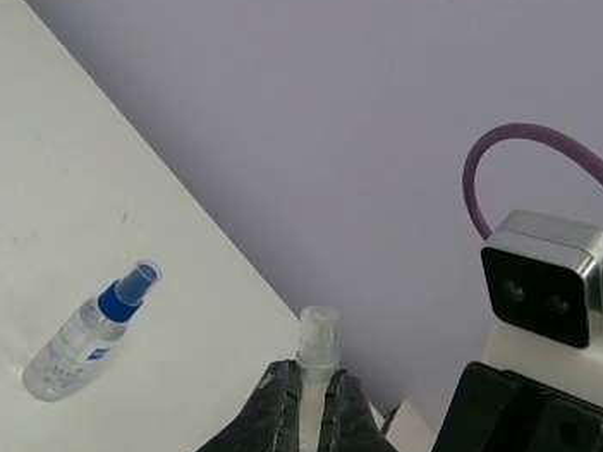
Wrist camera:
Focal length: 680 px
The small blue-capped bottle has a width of 3 centimeters.
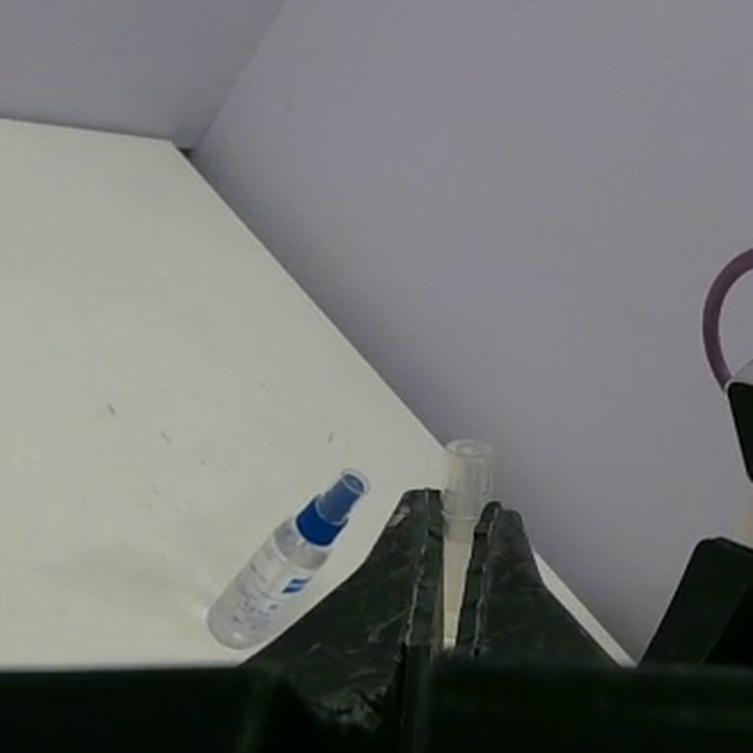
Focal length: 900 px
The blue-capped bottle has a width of 3 centimeters.
